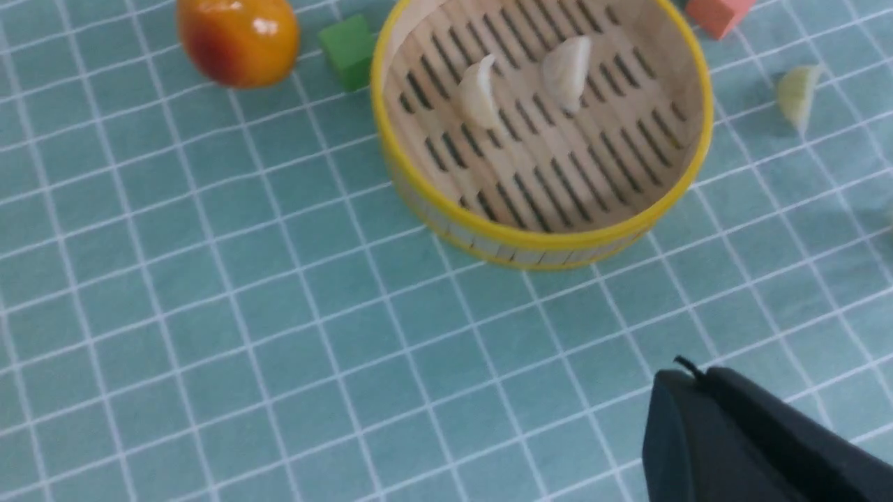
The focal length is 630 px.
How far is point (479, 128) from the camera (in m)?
0.438
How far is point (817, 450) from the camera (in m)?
0.085
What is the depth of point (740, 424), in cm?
9.4
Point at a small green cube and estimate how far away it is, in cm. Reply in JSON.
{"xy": [345, 39], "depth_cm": 45.2}
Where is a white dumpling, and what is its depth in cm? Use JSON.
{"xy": [566, 61], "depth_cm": 44.6}
